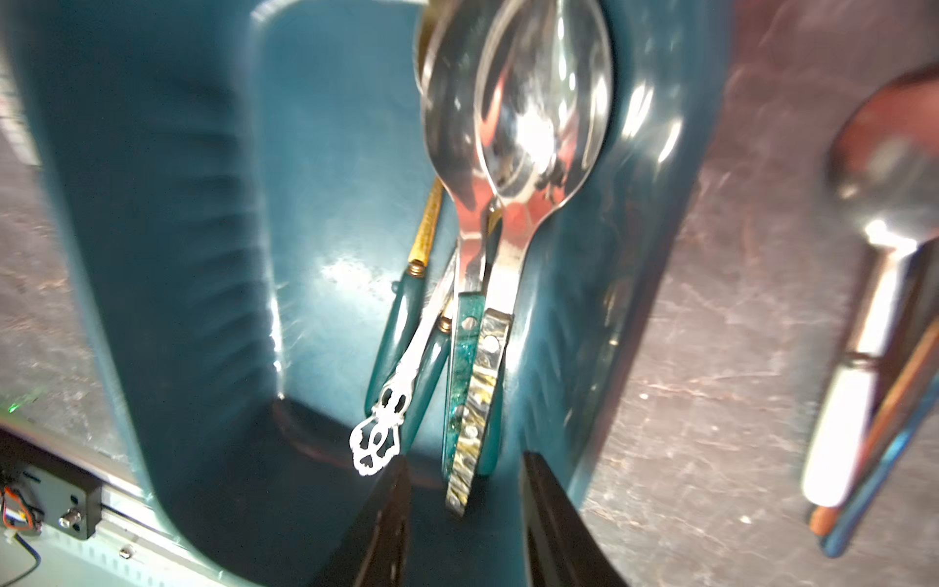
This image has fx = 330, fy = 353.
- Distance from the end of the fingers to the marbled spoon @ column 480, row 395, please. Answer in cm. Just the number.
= 5.2
